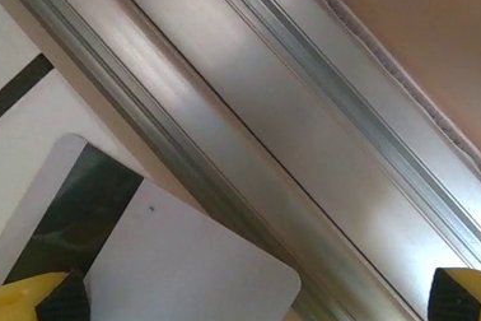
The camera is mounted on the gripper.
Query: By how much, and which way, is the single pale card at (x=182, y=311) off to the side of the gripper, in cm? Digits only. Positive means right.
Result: -1.4
